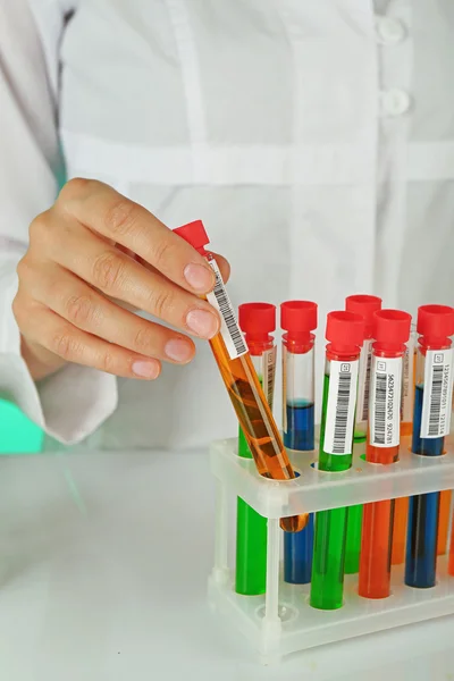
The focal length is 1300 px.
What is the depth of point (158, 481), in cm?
59.8
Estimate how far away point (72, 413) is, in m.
0.623
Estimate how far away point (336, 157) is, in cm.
61.8
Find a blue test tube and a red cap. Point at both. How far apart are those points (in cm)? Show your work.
Blue test tube: pixel (299, 419), depth ≈ 48.0 cm
Red cap: pixel (364, 309), depth ≈ 48.4 cm
Offset in the image plane ≈ 4.8 cm
Depth offset = 48.4 - 48.0 = 0.4 cm
Total distance = sqrt(offset in the image plane^2 + depth offset^2) = sqrt(4.8^2 + 0.4^2) = 4.8 cm
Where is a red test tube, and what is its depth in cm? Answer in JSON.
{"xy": [381, 446], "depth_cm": 46.9}
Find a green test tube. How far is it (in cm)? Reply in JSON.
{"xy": [335, 454], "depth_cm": 46.3}
